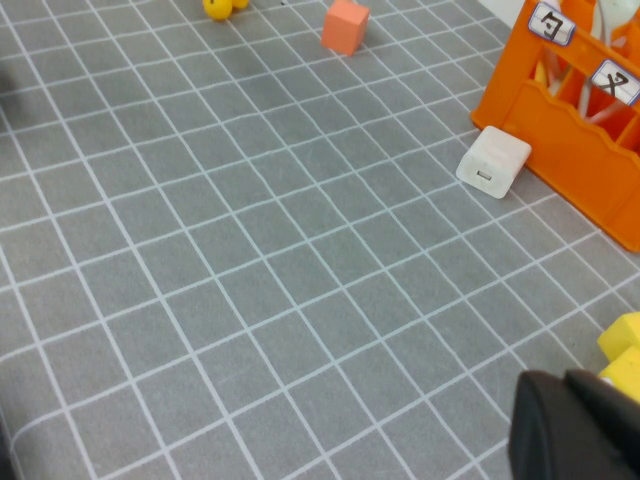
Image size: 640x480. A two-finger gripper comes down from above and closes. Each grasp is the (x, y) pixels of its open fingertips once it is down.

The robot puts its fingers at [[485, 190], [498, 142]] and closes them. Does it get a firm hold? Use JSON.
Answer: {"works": false, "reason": "blocked"}

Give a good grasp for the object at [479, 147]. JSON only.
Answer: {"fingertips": [[451, 158], [517, 197]]}

